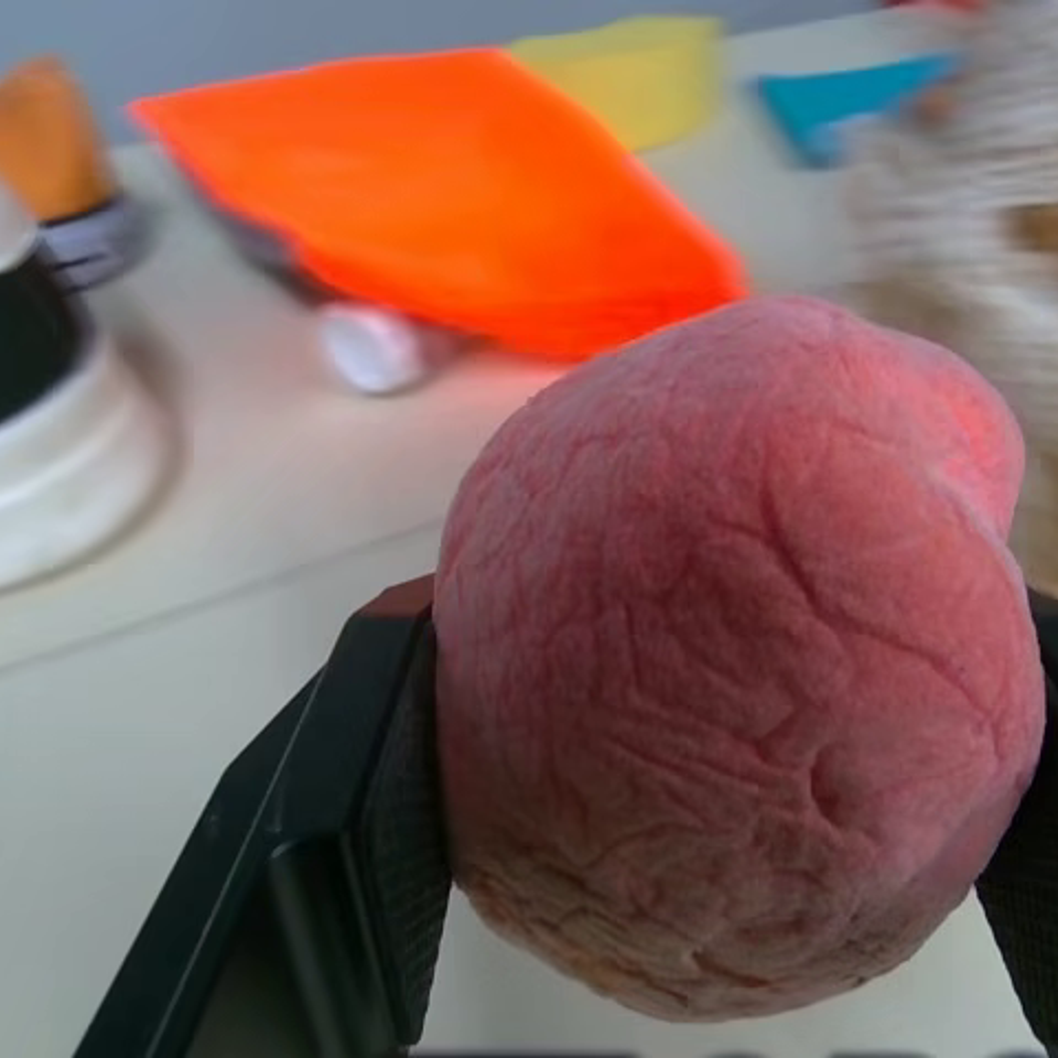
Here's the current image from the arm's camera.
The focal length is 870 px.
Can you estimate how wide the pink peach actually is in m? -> ~0.047 m
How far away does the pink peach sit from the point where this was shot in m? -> ~0.060 m
